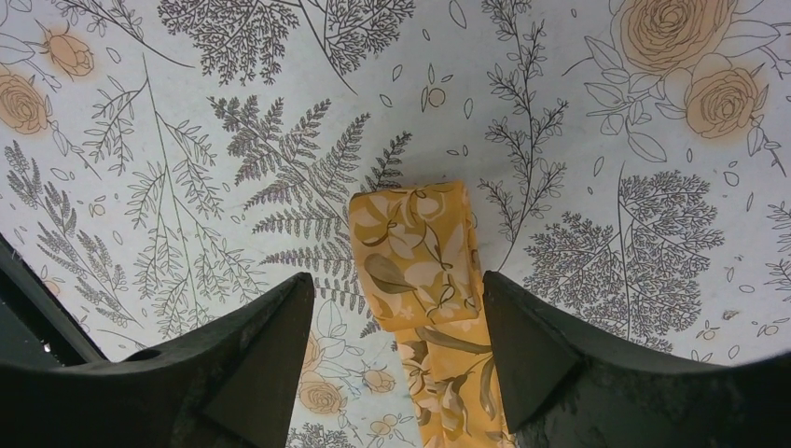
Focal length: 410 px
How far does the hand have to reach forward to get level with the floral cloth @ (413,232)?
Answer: approximately 0.6 in
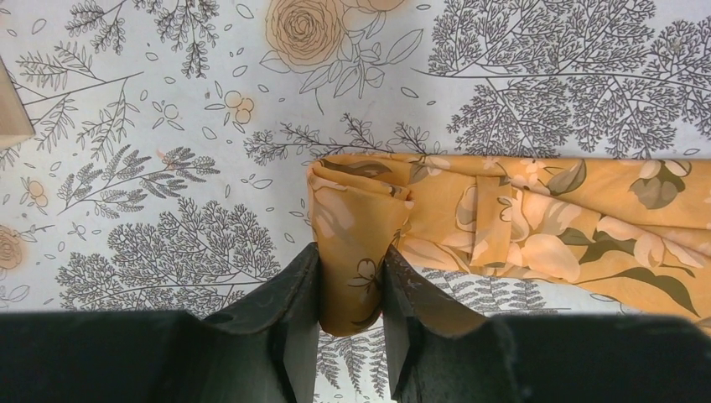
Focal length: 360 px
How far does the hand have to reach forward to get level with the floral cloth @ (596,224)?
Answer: approximately 0.5 in
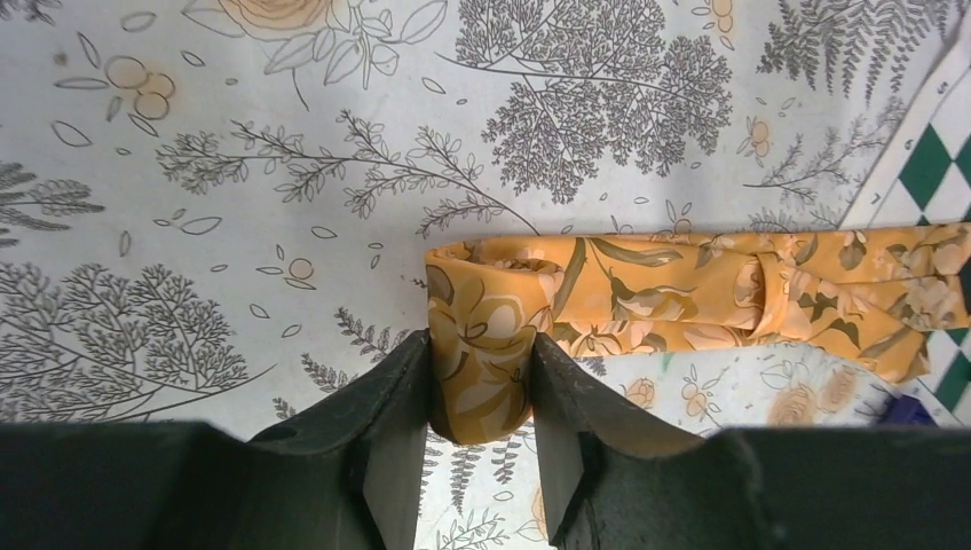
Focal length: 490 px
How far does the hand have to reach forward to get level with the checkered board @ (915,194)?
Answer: approximately 5.5 in
